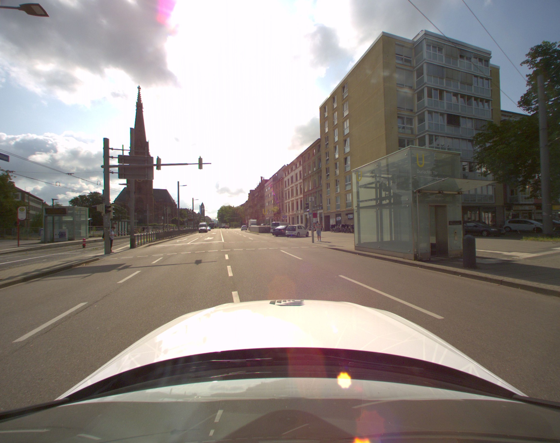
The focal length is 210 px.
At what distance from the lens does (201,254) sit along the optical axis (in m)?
10.6

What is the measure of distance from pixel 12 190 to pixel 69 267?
85.9m

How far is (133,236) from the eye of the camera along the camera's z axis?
1451 inches

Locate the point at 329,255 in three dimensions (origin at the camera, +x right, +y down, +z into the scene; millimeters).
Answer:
(2115, 1618, 9761)

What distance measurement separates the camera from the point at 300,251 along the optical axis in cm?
1121

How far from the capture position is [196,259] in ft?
30.2

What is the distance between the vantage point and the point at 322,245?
47.1 ft

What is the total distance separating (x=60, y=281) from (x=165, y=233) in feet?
65.0

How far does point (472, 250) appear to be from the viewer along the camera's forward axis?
10.5 meters

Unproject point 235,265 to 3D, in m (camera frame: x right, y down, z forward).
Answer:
(-1.79, 1.62, 7.69)

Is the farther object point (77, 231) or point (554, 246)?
point (77, 231)

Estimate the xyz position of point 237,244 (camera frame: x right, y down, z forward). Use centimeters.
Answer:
(-333, 174, 1509)

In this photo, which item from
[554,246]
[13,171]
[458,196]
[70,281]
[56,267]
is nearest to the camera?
[70,281]

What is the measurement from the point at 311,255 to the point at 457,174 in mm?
26499

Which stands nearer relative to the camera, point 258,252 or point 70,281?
point 70,281

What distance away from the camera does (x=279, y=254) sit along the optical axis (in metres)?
10.1

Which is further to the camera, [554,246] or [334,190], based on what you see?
[334,190]

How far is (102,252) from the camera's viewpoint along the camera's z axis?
1428 centimetres

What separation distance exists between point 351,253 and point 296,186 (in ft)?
140

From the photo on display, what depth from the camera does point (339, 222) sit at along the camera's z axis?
111 ft

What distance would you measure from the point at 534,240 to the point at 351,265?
13566 mm

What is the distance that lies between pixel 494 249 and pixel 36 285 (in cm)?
1772

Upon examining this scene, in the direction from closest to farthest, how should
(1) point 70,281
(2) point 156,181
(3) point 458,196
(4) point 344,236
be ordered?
(1) point 70,281, (2) point 156,181, (4) point 344,236, (3) point 458,196
